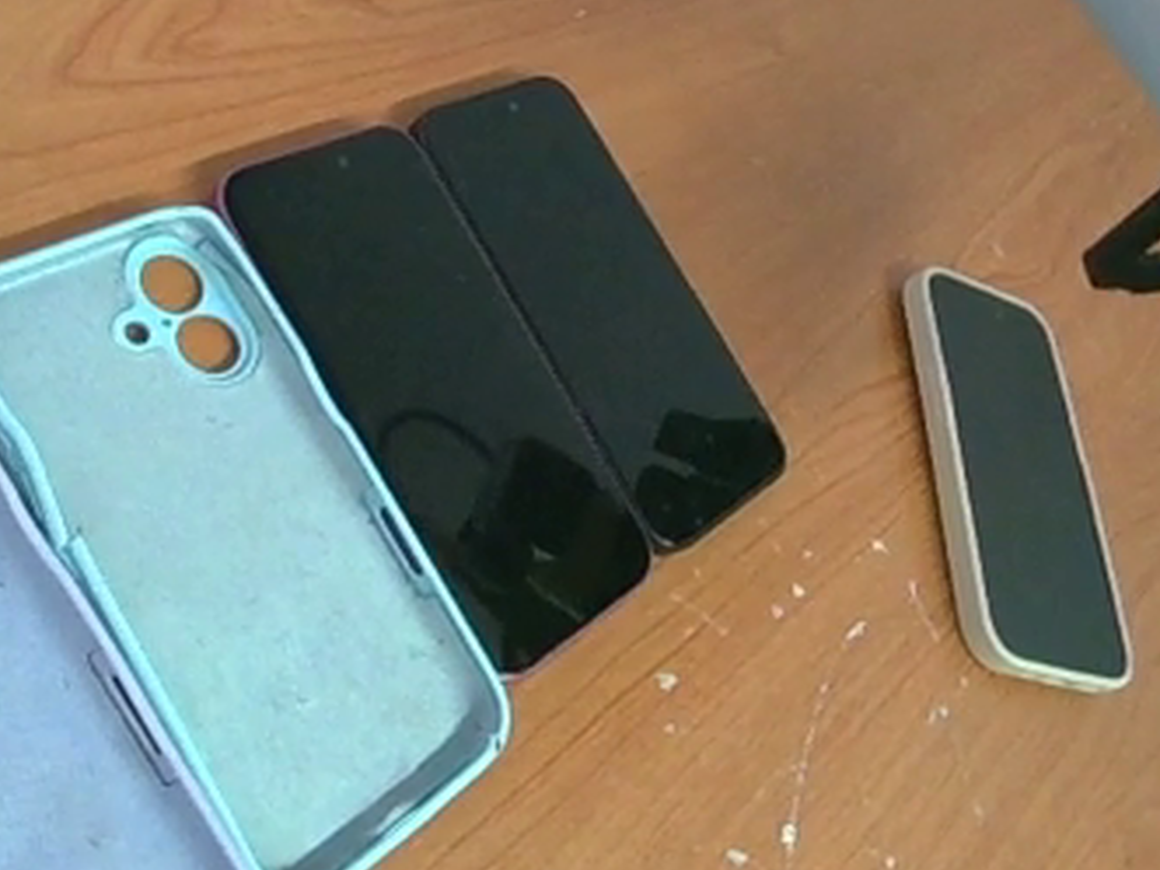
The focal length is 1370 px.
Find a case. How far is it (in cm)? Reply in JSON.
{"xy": [260, 581], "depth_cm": 30.6}
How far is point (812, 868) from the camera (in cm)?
36.2
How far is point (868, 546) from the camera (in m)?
0.438
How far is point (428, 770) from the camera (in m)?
0.307
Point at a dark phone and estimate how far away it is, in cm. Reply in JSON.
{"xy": [375, 270], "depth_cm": 36.3}
